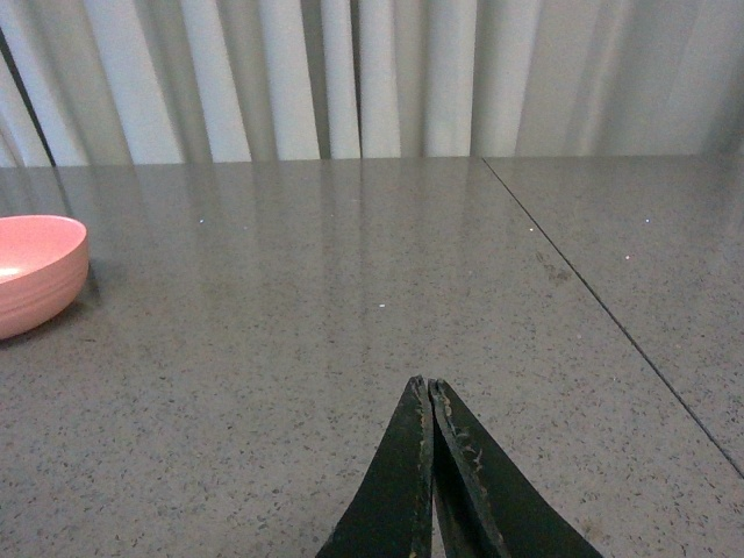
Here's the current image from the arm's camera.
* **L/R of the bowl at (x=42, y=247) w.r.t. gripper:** Left.
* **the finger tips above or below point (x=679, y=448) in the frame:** Above.
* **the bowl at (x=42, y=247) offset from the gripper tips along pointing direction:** 26.6 cm.
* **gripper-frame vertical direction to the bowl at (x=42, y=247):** Down.
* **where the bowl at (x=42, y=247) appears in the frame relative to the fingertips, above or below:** Above.
